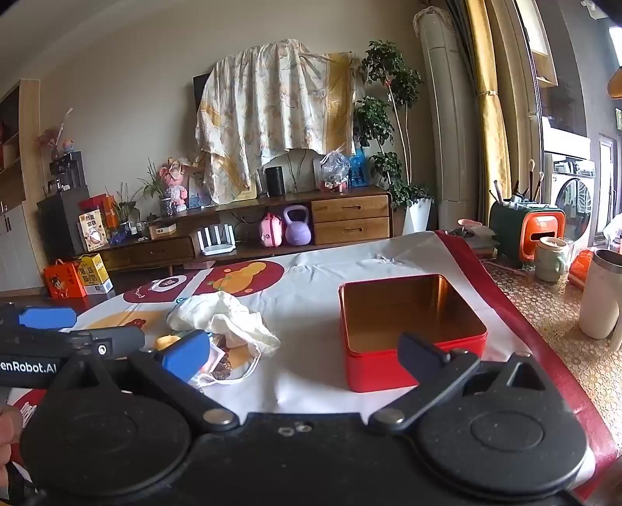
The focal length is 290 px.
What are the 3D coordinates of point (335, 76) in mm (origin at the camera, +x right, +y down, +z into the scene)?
(209, -1344, 1748)

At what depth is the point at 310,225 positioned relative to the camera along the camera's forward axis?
1914 millimetres

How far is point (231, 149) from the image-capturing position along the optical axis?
1907 mm

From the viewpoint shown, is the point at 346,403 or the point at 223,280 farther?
the point at 223,280

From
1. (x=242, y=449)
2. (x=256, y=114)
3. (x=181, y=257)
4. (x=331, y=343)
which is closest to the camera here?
(x=242, y=449)

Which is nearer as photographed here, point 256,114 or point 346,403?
point 346,403

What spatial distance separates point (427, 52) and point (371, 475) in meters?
2.205

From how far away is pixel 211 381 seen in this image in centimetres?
36.0

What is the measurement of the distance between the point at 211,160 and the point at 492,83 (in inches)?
76.91

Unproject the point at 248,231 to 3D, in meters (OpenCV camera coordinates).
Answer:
(-0.449, -0.261, 2.212)

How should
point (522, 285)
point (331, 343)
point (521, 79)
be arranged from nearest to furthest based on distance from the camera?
point (331, 343)
point (522, 285)
point (521, 79)

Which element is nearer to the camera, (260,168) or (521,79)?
(521,79)

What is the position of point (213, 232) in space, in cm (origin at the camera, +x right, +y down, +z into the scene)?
(-68.5, -24.6, 206.9)

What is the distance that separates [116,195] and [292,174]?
157.8 cm

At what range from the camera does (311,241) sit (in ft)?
6.378

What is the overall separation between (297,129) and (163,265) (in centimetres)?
139.0

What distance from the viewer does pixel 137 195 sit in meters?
2.122

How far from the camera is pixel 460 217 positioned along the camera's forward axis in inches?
69.13

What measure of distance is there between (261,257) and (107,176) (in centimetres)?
160.7

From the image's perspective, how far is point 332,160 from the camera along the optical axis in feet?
6.111

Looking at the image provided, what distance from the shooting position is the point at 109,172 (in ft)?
6.689

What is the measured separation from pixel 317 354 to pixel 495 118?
1774 mm

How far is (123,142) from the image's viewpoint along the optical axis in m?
1.949
